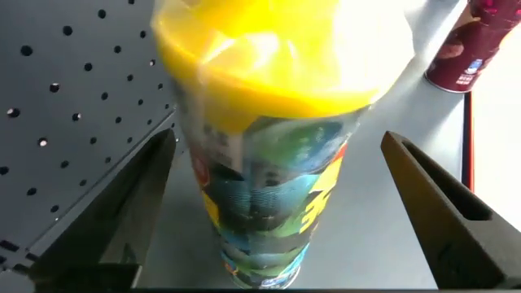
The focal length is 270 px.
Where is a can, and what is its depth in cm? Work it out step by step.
Position in the image: (489, 19)
Endpoints: (454, 27), (494, 55)
Apparent size = sqrt((494 - 454)^2 + (55 - 27)^2) = 49 px
Physical size ≈ 6.1 cm
Distance = focal length * physical size / apparent size = 270 * 6.1 / 49 = 33.6 cm
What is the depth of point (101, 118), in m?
0.205
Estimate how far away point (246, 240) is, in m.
0.122
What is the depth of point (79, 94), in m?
0.183
